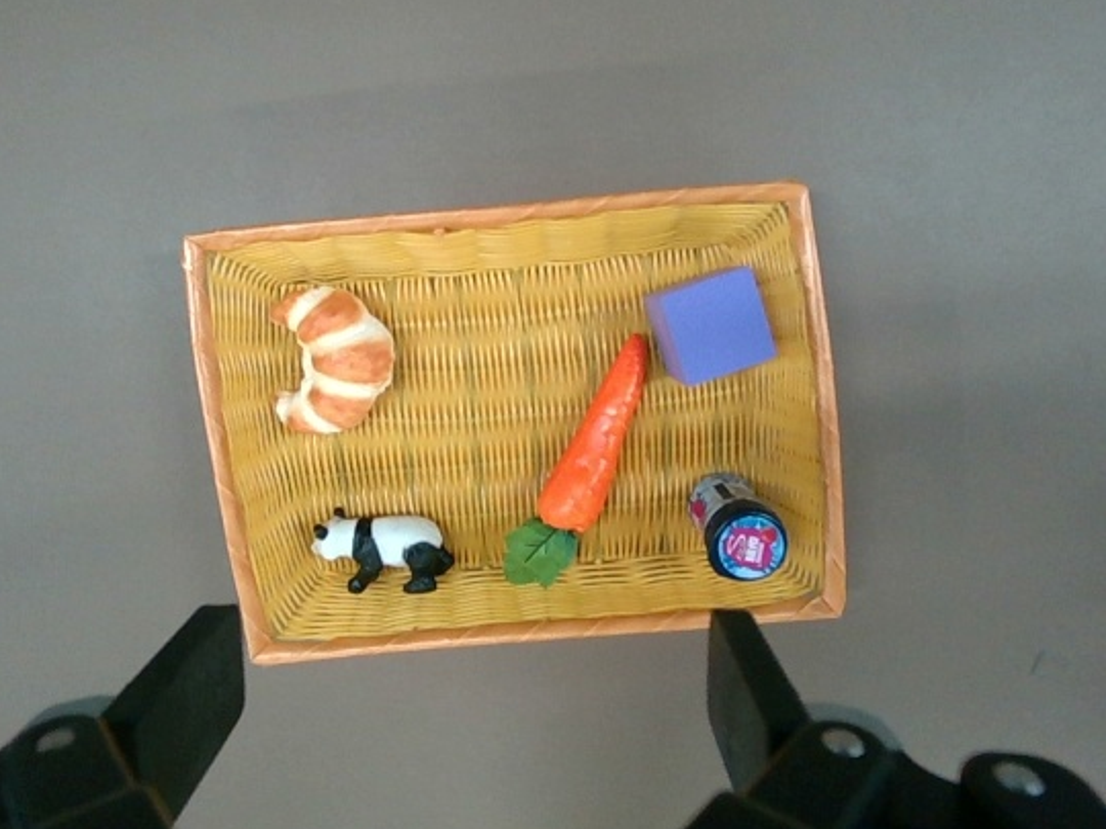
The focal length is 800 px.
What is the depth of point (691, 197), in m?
0.493
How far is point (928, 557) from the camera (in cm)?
57.8
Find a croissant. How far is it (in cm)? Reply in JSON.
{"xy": [347, 359], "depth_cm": 51.1}
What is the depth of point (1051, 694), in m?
0.587
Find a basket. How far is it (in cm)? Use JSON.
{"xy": [511, 306], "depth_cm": 55.7}
